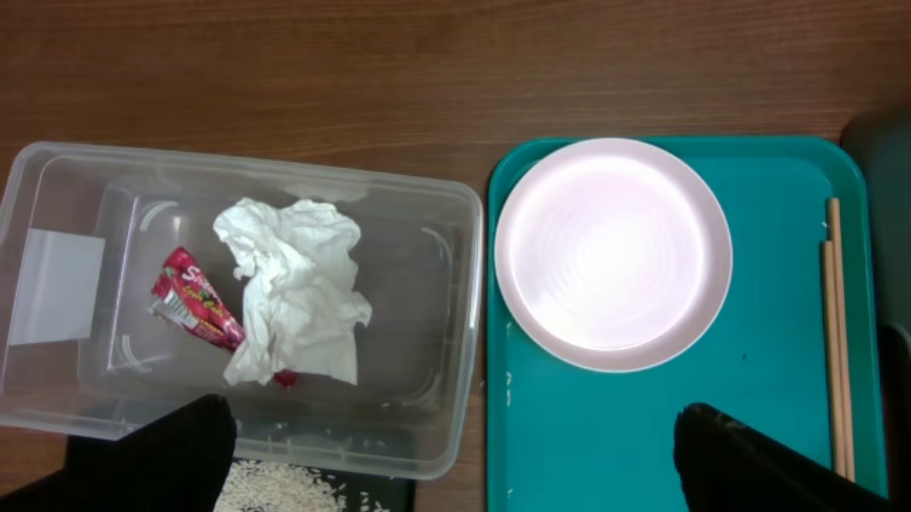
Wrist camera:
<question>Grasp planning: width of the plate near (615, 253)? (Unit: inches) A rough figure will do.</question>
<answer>7</answer>
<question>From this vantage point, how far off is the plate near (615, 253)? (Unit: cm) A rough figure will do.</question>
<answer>38</answer>
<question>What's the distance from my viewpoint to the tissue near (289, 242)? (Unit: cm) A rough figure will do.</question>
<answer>35</answer>
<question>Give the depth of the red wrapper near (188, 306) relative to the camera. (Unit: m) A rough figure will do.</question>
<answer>0.35</answer>
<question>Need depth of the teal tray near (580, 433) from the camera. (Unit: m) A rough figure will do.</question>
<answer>0.37</answer>
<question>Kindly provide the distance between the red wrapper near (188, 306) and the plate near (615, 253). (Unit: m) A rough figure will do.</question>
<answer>0.34</answer>
